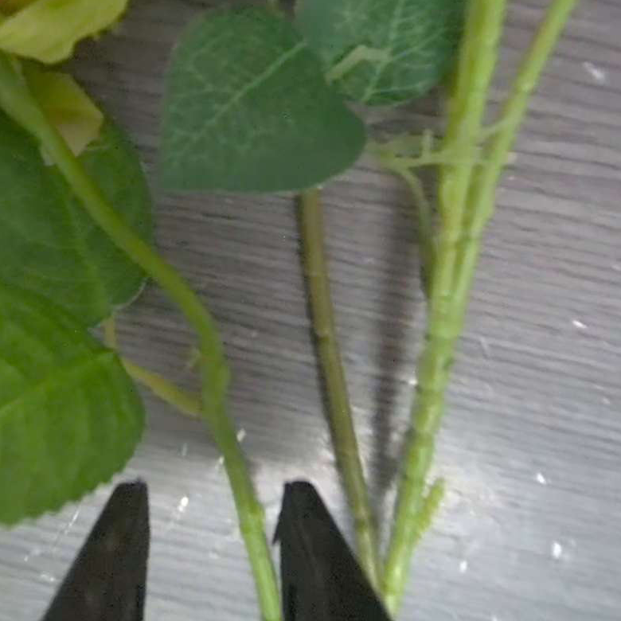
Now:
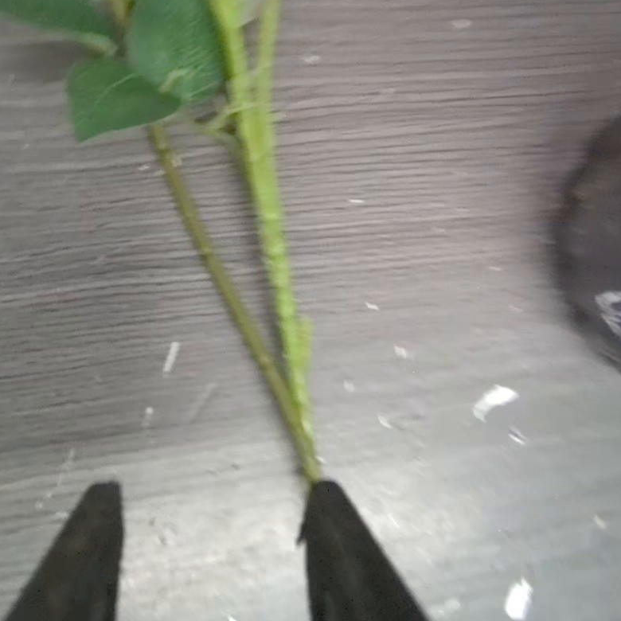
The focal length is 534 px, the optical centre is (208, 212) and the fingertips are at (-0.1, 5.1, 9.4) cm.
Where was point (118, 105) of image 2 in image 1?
[251, 134]
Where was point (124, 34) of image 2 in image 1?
out of view
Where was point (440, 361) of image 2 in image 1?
[609, 581]
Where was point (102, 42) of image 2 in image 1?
out of view
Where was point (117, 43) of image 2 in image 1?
out of view
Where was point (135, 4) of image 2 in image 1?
out of view
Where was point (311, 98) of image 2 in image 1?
[575, 142]
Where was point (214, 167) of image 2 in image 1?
[376, 207]
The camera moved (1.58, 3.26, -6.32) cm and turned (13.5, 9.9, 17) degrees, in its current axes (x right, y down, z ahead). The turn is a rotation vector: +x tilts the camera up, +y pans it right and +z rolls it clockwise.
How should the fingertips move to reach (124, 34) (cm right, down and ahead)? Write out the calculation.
Same point in image 1: out of view, so can't triangulate
Estimated depth ~ 17.1 cm
Right of the camera ~ -2.7 cm
Down from the camera ~ -5.3 cm
Offset = (right, down, depth) - fingertips = (-2.7, -5.3, 17.1) - (-0.1, 5.1, 9.4) = (-2.6, -10.4, 7.7) cm
Would the fingertips close on that exact spot? no
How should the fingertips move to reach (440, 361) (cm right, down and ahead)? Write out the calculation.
Same point in image 1: (609, 581)
Lens distortion: small
Without the rotation = (609, 581) rotated by (-13.5, -9.9, -17) degrees = (642, 595)
Parallax in y = 595 - 361 = 234 px
Pixels from centre = 595 - 212 = 383 px
Depth = (focal length * move down - pixels from centre * move ahead) / parallax = (534 * 3.26 - 383 * (-6.32)) / 234 = (1740.84 - (-2420.56)) / 234 = 4161.4 / 234 = 17.8 cm
Right of the camera ~ 7.7 cm
Down from the camera ~ 4.7 cm
Offset = (right, down, depth) - fingertips = (7.7, 4.7, 17.8) - (-0.1, 5.1, 9.4) = (7.8, -0.4, 8.4) cm
Would the fingertips close on that exact spot? no
